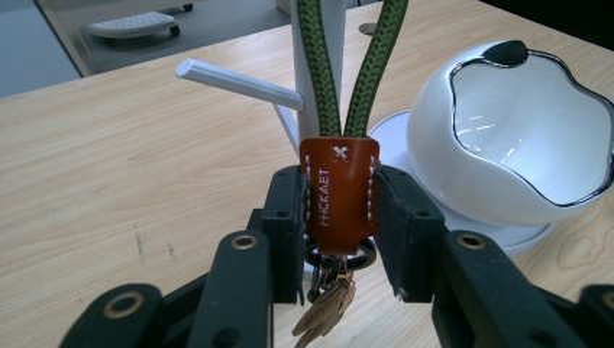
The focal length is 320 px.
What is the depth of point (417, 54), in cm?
43.9
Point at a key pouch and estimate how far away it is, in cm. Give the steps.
Position in the image: (339, 160)
Opposite edges: (339, 137), (339, 254)
Span in pixels = 254 − 137 = 117 px
Physical span ≈ 3.5 cm
Distance from the camera = focal length × physical span ÷ span in pixels = 320 × 3.5 ÷ 117 = 9.6 cm
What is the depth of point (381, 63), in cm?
9.1
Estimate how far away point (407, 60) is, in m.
0.428
